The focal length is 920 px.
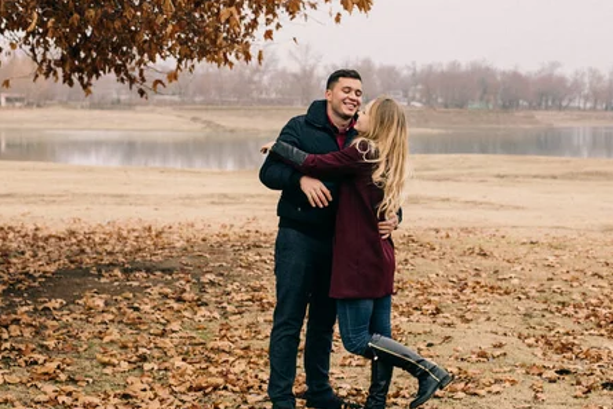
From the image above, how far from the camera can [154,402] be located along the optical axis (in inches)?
293

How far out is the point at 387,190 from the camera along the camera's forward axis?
242 inches

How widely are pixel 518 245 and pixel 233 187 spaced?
18003 mm

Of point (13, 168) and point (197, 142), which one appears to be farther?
point (197, 142)

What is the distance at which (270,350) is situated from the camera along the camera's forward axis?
6.70 m

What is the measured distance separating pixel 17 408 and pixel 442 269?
8.38 meters

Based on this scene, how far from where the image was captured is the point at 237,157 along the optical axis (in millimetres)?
60647

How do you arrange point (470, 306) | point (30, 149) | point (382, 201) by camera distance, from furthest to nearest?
point (30, 149)
point (470, 306)
point (382, 201)

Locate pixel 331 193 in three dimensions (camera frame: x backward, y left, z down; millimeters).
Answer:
(-6283, -170, -75)

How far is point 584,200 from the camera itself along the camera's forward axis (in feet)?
103

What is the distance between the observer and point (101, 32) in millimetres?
10651

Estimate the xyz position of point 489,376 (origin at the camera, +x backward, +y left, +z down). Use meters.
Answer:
(-8.34, -1.66, 1.56)

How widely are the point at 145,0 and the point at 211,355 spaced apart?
422 cm

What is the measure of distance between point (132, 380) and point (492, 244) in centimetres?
1075

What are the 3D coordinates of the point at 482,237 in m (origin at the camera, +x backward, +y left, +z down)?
(-19.00, -3.65, 0.68)

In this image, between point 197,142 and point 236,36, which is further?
point 197,142

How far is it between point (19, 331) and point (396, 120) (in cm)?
532

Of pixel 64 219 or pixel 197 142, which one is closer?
pixel 64 219

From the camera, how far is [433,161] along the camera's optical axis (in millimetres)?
49427

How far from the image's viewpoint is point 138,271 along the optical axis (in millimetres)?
12938

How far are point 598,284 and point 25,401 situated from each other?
8.90m

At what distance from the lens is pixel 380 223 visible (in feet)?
20.3

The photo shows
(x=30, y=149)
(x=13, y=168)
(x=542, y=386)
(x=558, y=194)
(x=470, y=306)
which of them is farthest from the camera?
(x=30, y=149)
